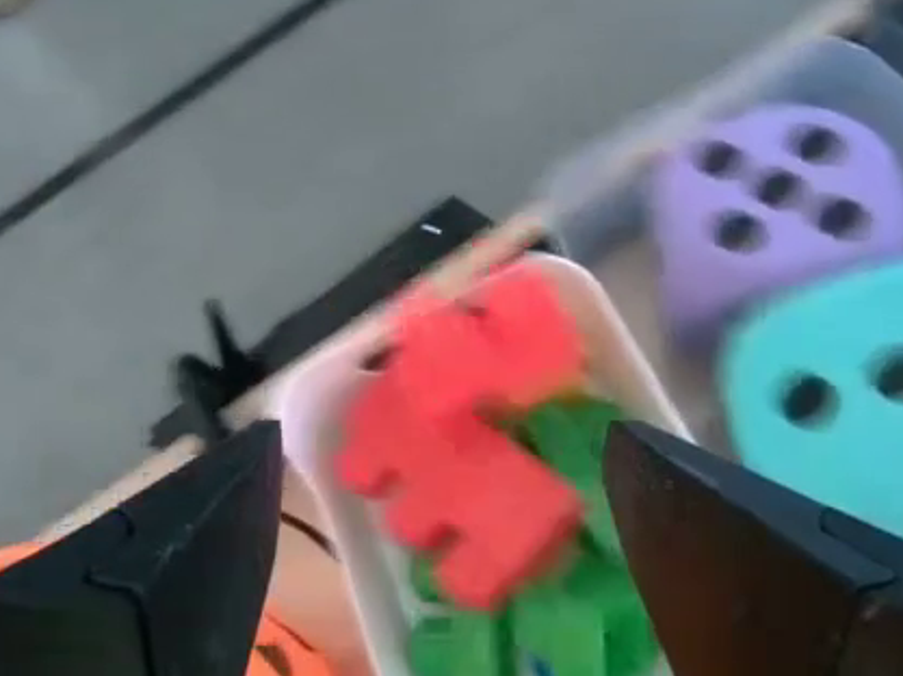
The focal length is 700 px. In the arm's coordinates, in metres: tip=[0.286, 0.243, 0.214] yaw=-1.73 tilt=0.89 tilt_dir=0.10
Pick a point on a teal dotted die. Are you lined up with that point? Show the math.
Teal dotted die: pixel (893, 414)
Spot straight below the gripper: (561, 597)
Error right in the picture ≈ 0.104 m
Error up in the picture ≈ 0.040 m
Picture right, in the arm's axes = (cos(yaw), sin(yaw)) = (cos(-1.73), sin(-1.73)) = (-0.159, -0.987)
Picture up, in the arm's axes = (-sin(yaw), cos(yaw)) = (0.987, -0.159)
Move = error right × picture right + error up × picture up = 0.104 × (-0.159, -0.987) + 0.040 × (0.987, -0.159) = (0.023, -0.109) m
Target = tip + move = (0.286, 0.243) + (0.023, -0.109) = (0.309, 0.134) m
Distance to move = √(0.023² + (-0.109)²) = 0.111 m
Lined up (within 0.02 m)? 0.111 ≥ 0.02, so no
